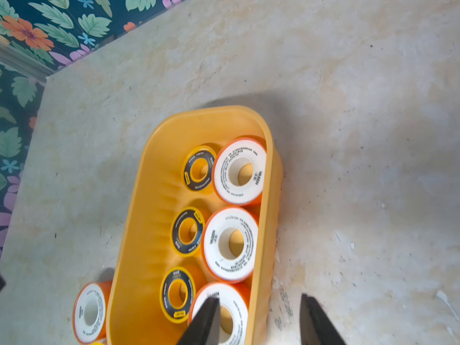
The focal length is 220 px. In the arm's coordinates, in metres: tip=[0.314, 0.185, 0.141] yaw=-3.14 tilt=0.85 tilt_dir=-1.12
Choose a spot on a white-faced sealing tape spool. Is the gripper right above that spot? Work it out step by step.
White-faced sealing tape spool: at (231, 267)
Spot straight below the gripper: (312, 279)
Gap right in the image ~ -0.072 m
Gap up in the image ~ 0.009 m
Image right, in the arm's axes = (cos(yaw), sin(yaw)) = (cos(-3.14), sin(-3.14)) = (-1.000, -0.002)
Image up, in the arm's axes = (-sin(yaw), cos(yaw)) = (0.002, -1.000)
Move = gap right * image right + gap up * image up = -0.072 * (-1.000, -0.002) + 0.009 * (0.002, -1.000) = (0.072, -0.009) m
Goal = tip + move = (0.314, 0.185) + (0.072, -0.009) = (0.386, 0.176) m
Length of the move = sqrt(0.072**2 + (-0.009)**2) = 0.073 m
Lined up (within 0.02 m)? 0.073 >= 0.02, so no
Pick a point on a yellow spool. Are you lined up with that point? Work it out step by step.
Yellow spool: at (185, 279)
Spot straight below the gripper: (312, 279)
Gap right in the image ~ -0.132 m
Gap up in the image ~ -0.006 m
Image right, in the arm's axes = (cos(yaw), sin(yaw)) = (cos(-3.14), sin(-3.14)) = (-1.000, -0.002)
Image up, in the arm's axes = (-sin(yaw), cos(yaw)) = (0.002, -1.000)
Move = gap right * image right + gap up * image up = -0.132 * (-1.000, -0.002) + (-0.006) * (0.002, -1.000) = (0.132, 0.006) m
Goal = tip + move = (0.314, 0.185) + (0.132, 0.006) = (0.446, 0.191) m
Length of the move = sqrt(0.132**2 + 0.006**2) = 0.132 m
Lined up (within 0.02 m)? 0.132 >= 0.02, so no
